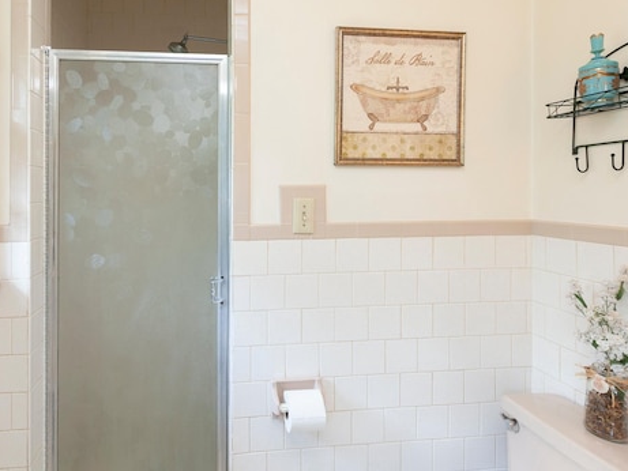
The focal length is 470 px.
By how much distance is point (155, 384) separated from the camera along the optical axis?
1.68m

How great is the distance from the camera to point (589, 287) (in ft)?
4.84

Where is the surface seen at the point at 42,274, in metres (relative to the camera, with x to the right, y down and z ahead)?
(-0.92, 0.13, 1.59)

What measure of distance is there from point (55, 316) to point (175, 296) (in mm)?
402

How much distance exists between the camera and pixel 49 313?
5.28ft

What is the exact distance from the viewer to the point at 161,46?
2.53 meters

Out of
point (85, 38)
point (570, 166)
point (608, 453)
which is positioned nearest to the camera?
point (608, 453)

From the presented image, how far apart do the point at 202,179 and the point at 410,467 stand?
1264mm

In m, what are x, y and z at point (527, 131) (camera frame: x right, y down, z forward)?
(0.78, -0.38, 1.71)

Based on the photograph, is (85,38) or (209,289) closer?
(209,289)

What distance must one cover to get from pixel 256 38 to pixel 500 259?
1160 millimetres

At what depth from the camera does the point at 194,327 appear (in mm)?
1686

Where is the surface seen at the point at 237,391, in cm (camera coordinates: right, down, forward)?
(-26, 53, 161)

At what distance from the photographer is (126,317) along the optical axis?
166 centimetres

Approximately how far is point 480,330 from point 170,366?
1118 mm

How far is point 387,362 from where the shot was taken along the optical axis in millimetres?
1671

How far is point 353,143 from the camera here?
1.60m

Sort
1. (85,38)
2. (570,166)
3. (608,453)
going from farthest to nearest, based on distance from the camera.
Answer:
(85,38) > (570,166) > (608,453)

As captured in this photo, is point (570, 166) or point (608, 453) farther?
point (570, 166)

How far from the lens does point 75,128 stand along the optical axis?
5.22ft

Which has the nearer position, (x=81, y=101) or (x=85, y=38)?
(x=81, y=101)

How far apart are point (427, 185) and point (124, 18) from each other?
6.29 ft

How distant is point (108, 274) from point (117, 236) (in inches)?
5.4
